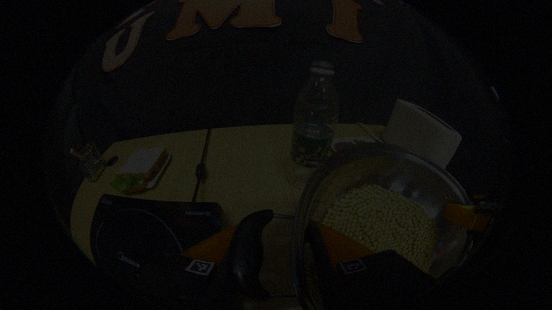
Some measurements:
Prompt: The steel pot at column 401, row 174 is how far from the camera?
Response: Around 7.4 inches

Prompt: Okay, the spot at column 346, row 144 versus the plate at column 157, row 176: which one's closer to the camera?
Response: The plate at column 157, row 176

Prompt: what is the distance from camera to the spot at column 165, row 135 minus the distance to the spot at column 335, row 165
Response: Around 10.3 inches

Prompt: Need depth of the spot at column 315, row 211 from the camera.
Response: Around 6.1 inches

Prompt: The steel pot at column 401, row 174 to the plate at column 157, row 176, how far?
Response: Around 18.4 inches

